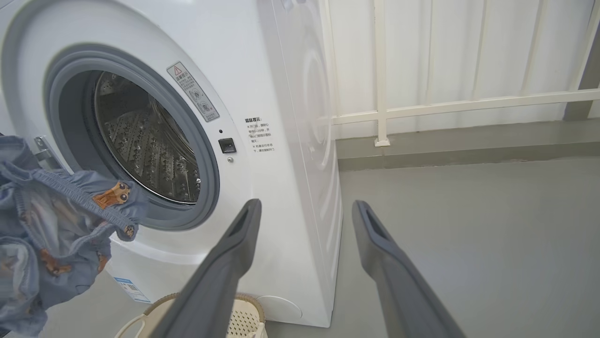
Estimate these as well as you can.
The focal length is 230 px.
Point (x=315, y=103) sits 17.5 in from the camera.
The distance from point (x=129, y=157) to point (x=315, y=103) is 17.3 in.
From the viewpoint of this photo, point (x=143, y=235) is 19.0 in away.
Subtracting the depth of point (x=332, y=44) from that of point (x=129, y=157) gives -16.5 in.
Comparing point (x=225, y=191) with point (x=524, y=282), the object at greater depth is point (x=524, y=282).
